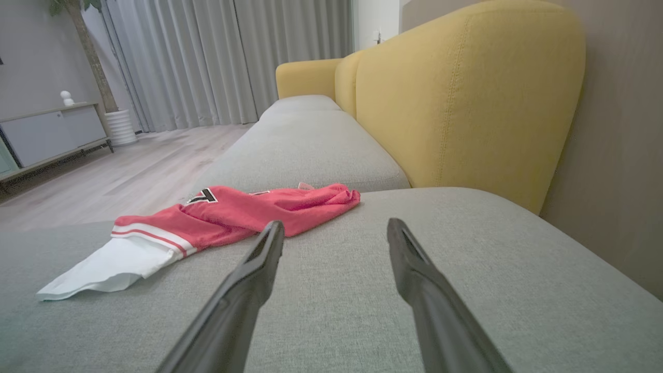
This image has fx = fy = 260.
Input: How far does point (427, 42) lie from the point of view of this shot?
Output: 55.7 centimetres
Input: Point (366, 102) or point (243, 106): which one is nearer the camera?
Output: point (366, 102)
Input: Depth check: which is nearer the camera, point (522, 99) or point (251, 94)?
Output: point (522, 99)
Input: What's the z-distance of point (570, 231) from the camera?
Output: 56.0 centimetres
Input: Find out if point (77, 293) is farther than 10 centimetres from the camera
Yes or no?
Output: yes
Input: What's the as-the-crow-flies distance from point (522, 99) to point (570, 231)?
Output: 32.5 centimetres
